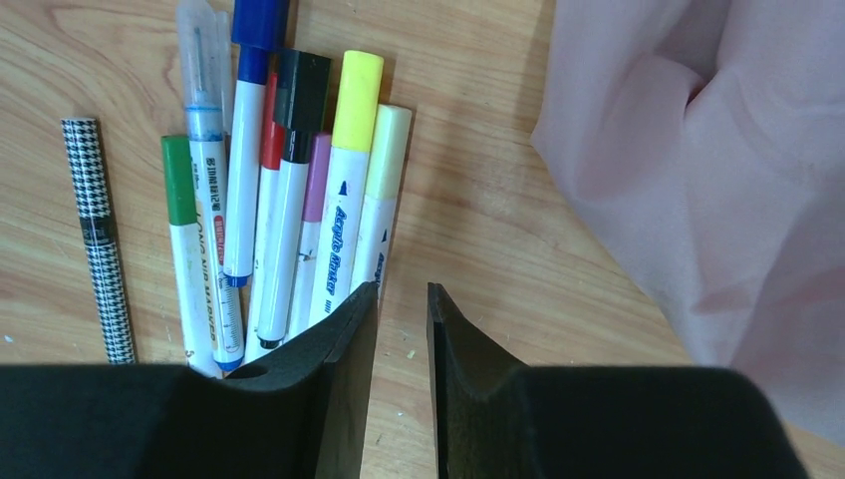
Tell me the gap between the fingertips and the green cap at pixel [174, 144]. (in millimetres) -> 93 mm
Determine the left-right offset of the yellow cap at pixel [359, 87] from the fingertips. (in millimetres) -> left by 13 mm
Distance the end effector must still advance to draw level with the yellow cap at pixel [359, 87]? (in millimetres) -> 40 mm
